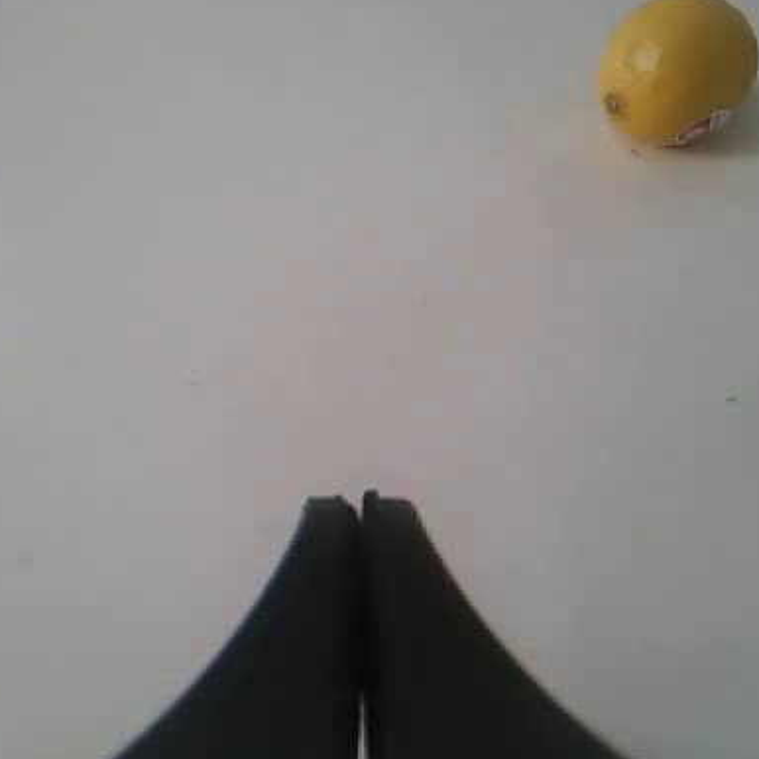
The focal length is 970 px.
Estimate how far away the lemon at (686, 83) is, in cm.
37.8
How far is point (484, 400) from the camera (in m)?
0.305
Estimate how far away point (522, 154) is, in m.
0.408
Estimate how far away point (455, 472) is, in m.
0.285
